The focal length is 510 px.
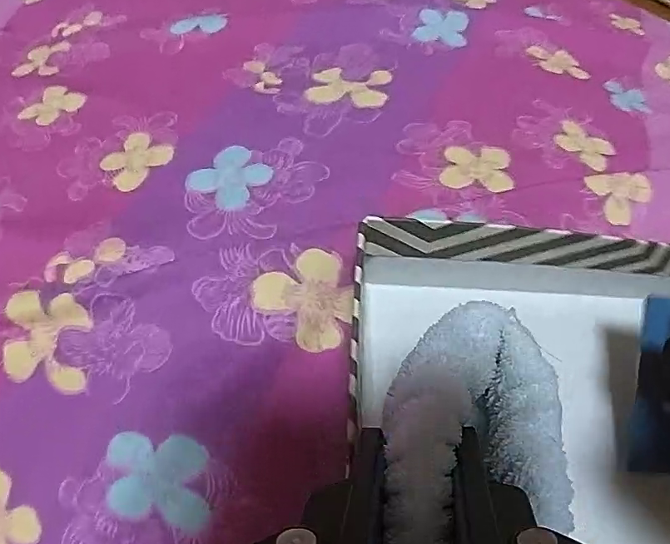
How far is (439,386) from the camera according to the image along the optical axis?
0.11 metres

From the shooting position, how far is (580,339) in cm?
18.2

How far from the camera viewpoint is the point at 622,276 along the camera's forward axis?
182 mm

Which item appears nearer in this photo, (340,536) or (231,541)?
(340,536)

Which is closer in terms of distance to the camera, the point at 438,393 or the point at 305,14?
the point at 438,393

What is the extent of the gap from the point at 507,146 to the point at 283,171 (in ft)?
0.38

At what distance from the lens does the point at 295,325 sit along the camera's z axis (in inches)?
7.24

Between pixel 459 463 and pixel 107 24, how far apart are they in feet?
1.18

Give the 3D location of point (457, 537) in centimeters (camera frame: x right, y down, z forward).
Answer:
(2.2, 5.1, 8.7)

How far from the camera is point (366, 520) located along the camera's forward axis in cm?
8.4

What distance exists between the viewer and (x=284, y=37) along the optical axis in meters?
0.30

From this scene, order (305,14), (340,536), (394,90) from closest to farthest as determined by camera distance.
(340,536) < (394,90) < (305,14)

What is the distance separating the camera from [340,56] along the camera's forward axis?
29.1 centimetres

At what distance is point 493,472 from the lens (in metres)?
0.10

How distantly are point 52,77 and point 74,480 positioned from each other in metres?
0.25

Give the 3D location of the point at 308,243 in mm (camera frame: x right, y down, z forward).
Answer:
(-11, -11, 205)

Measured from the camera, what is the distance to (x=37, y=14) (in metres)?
0.33

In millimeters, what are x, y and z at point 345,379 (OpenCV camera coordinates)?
(3, 37, 174)

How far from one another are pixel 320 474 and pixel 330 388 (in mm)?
30

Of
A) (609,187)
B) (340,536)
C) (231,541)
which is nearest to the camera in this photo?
(340,536)

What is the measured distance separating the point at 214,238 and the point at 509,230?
0.382ft

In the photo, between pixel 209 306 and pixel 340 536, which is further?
pixel 209 306

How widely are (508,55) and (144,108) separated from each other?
0.756ft
